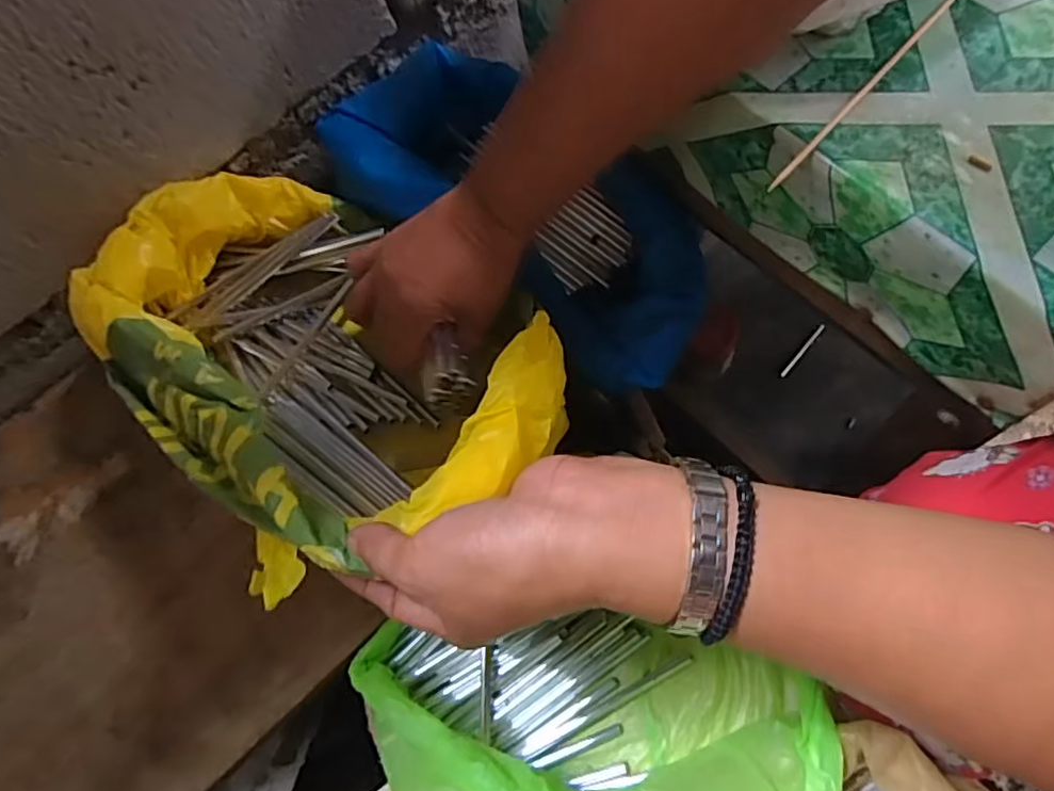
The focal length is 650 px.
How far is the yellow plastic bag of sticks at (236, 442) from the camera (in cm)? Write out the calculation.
Edges: (176, 182), (411, 533)
Real span: about 25.5 cm
Span in pixels = sqrt((411 - 176)^2 + (533 - 182)^2) = 422 px
Depth = focal length * real span / span in pixels = 650 * 25.5 / 422 = 39.3 cm
